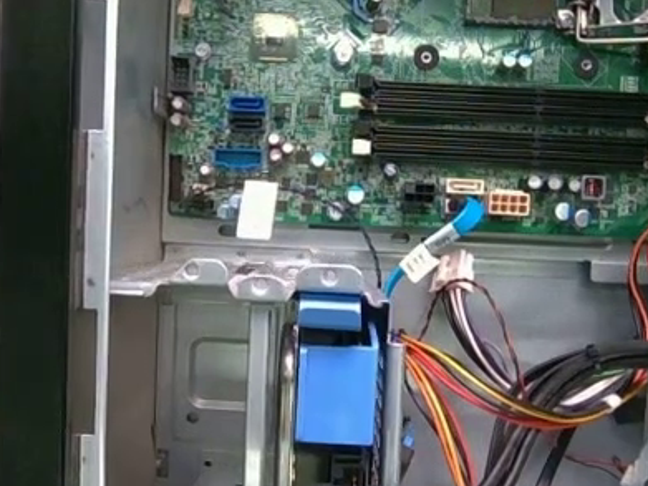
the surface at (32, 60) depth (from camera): 153 mm
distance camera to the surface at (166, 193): 315 mm
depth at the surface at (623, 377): 280 mm
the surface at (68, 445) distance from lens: 159 mm
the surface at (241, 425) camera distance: 327 mm
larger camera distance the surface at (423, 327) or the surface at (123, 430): the surface at (423, 327)
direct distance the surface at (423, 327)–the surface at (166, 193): 141 mm
